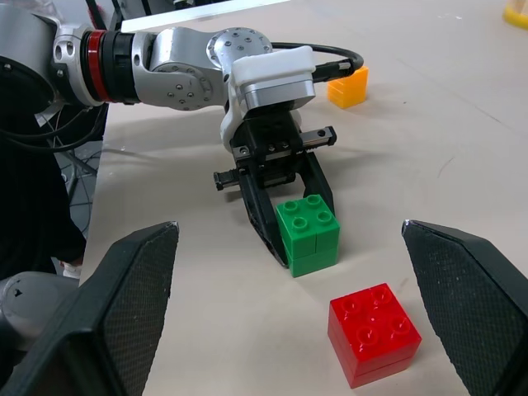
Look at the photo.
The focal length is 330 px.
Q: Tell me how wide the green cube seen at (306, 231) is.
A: Just about 0.037 m.
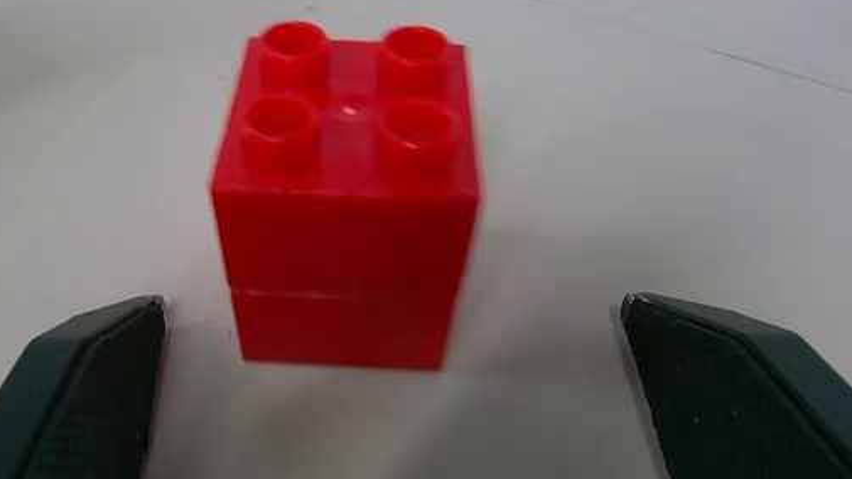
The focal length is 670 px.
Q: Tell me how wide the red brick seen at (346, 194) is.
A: Just about 0.031 m.
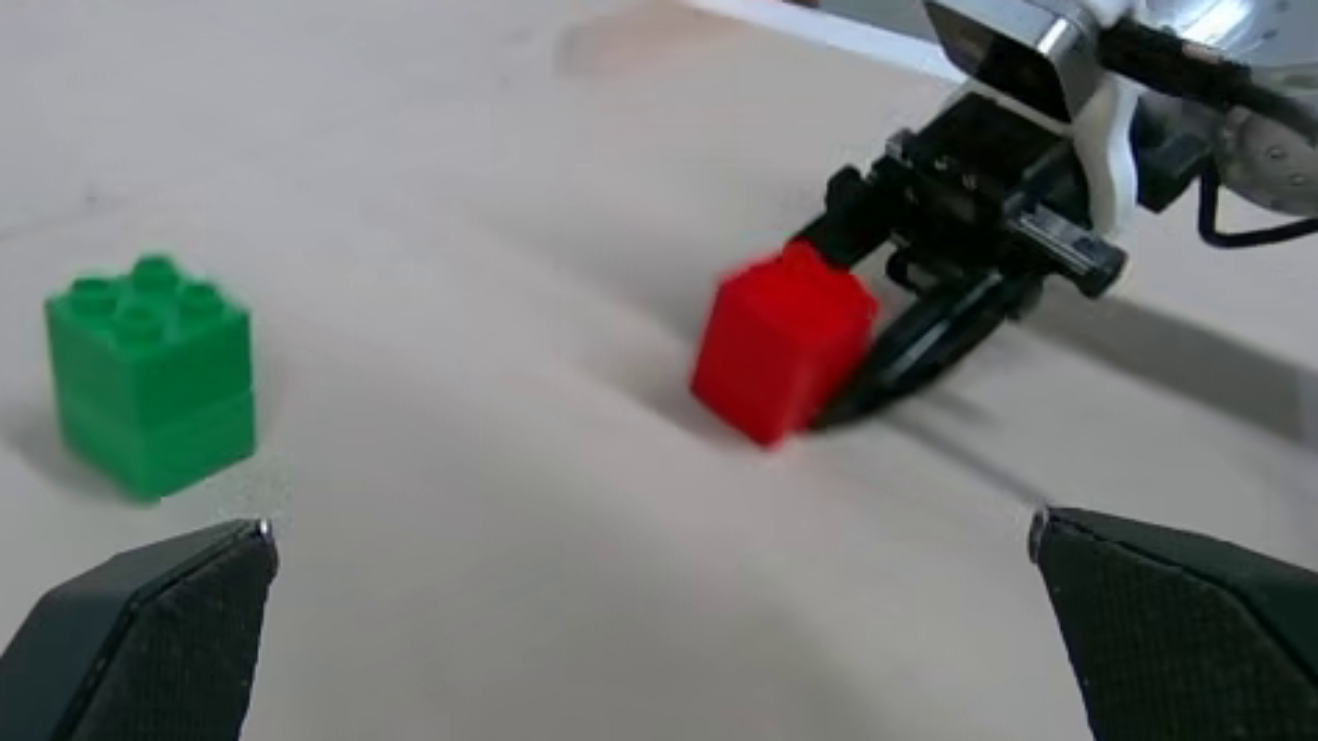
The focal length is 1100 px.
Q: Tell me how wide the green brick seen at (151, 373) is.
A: Just about 0.043 m.
